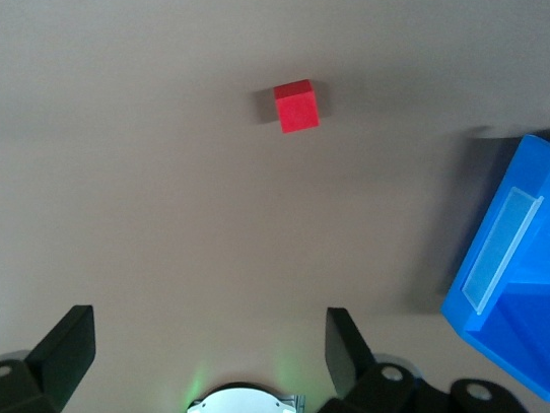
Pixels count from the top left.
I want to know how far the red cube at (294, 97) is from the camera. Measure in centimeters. Estimated at 34 cm.
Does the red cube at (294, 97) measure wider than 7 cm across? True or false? false
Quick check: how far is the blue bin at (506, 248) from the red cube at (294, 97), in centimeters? Straight line: 26 cm.
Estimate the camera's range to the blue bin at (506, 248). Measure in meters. That's 0.39 m.
